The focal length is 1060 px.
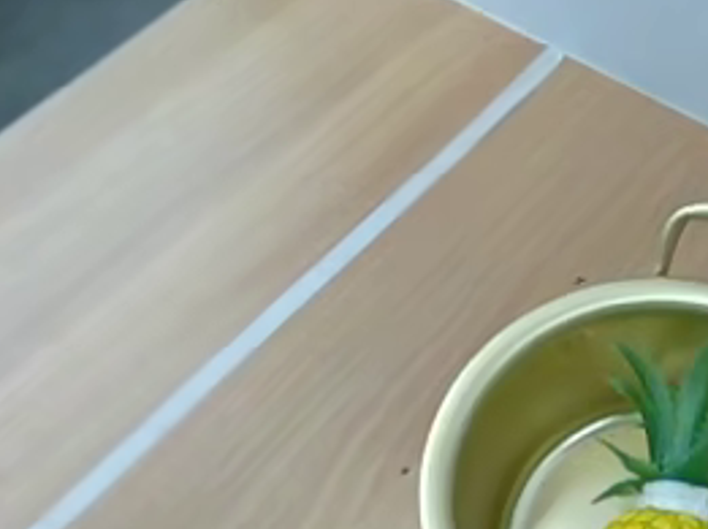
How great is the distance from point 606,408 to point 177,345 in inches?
8.26

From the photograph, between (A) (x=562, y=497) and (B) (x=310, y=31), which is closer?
(A) (x=562, y=497)

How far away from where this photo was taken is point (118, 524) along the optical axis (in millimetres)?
472

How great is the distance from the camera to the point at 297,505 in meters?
0.455

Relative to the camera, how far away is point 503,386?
39.4 centimetres

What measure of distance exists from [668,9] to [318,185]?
0.656 feet

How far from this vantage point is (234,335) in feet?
1.705

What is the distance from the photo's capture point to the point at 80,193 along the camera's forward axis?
60.3cm

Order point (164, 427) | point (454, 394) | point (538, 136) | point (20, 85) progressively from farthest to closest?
point (20, 85) → point (538, 136) → point (164, 427) → point (454, 394)

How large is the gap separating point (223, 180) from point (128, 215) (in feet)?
0.169

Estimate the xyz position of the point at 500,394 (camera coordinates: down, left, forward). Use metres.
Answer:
(0.049, -0.055, 0.394)

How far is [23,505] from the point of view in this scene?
48.9 cm

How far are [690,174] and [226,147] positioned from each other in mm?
250

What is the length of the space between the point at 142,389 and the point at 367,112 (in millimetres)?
193

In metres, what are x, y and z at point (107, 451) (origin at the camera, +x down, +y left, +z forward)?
(0.084, 0.107, 0.496)

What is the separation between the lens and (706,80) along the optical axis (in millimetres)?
508

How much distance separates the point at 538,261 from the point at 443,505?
6.90 inches

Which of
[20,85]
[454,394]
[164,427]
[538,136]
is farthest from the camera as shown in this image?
[20,85]

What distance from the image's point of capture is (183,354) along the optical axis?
52.0 centimetres

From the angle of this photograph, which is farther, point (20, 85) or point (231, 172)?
point (20, 85)

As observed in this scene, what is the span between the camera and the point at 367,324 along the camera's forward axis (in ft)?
1.659

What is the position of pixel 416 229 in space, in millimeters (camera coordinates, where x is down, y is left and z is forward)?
(-17, -32, 534)

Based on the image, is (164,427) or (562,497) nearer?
(562,497)
